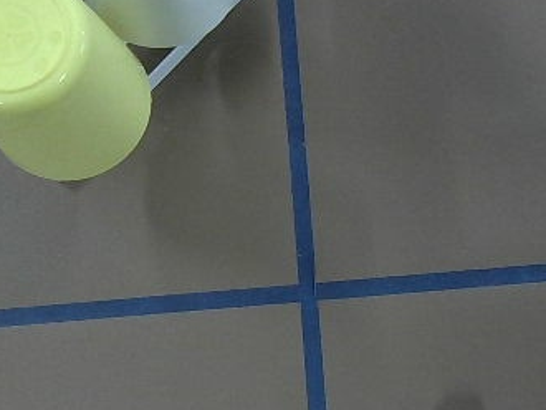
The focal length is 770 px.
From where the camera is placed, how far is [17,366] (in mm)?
431

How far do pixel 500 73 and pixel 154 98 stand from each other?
19.7 cm

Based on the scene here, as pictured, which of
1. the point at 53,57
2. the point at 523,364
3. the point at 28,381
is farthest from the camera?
the point at 28,381

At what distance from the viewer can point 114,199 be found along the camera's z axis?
1.449 feet

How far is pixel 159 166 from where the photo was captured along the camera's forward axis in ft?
1.450

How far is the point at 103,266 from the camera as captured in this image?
1.429 ft

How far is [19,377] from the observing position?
430mm

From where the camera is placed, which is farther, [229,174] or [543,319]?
[229,174]

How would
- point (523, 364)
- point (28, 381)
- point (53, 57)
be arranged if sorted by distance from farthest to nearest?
point (28, 381) → point (523, 364) → point (53, 57)

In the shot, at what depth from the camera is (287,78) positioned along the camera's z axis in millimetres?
443

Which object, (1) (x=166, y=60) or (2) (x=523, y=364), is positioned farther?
(1) (x=166, y=60)

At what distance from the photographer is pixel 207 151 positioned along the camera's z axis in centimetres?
44.1

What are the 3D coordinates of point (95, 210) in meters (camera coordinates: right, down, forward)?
(-0.099, 0.003, 0.442)

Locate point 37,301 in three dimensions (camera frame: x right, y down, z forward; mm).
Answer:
(-130, 54, 436)

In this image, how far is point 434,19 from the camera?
44.0cm

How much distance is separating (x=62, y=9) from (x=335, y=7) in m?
0.195

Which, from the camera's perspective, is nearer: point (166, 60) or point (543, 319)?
point (543, 319)

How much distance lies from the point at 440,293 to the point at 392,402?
0.211 ft

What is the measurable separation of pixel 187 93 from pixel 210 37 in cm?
3.6

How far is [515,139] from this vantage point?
423 millimetres

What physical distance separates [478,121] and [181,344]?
207 mm

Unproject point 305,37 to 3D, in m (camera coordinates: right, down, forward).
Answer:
(0.019, -0.096, 0.446)

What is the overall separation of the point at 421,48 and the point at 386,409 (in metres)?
0.203
